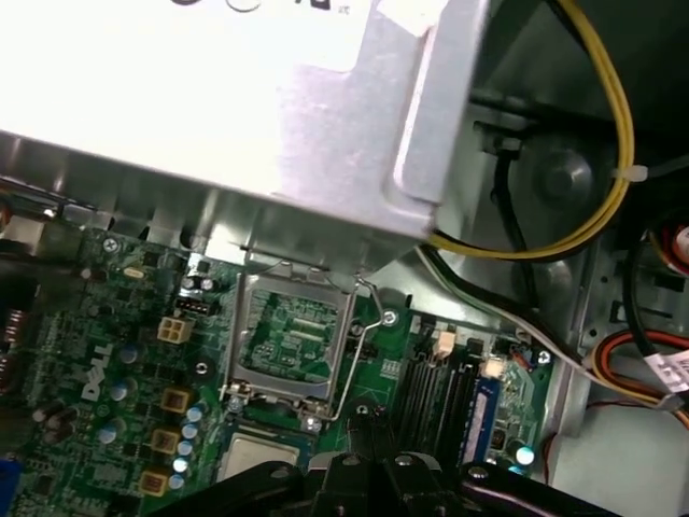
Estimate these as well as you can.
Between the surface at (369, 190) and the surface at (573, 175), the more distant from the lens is the surface at (573, 175).
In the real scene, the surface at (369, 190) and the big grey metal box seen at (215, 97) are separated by 24 millimetres, point to point.
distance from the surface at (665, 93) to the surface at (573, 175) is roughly 53 millimetres
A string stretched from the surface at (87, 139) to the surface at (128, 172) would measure 8 millimetres.
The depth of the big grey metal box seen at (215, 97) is 57 millimetres.
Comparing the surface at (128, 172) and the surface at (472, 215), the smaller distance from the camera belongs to the surface at (128, 172).
